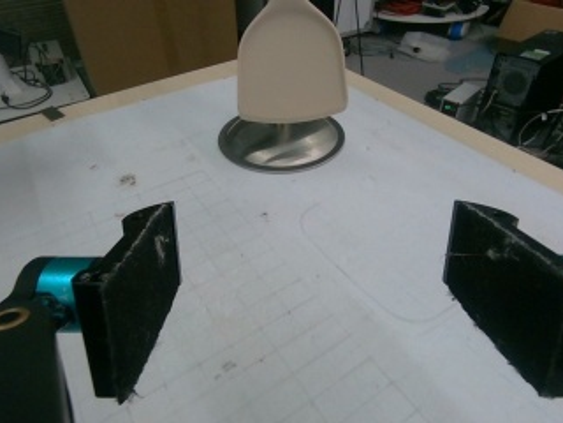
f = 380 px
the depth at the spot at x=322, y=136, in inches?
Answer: Approx. 17.4 inches
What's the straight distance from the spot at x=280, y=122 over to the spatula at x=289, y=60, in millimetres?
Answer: Approx. 65 millimetres
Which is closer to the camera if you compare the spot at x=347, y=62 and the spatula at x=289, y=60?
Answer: The spatula at x=289, y=60
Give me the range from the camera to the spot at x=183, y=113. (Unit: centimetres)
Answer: Approx. 50.6 centimetres
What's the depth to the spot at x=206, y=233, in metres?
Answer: Approx. 0.337 metres
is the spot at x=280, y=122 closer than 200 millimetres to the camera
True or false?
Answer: False
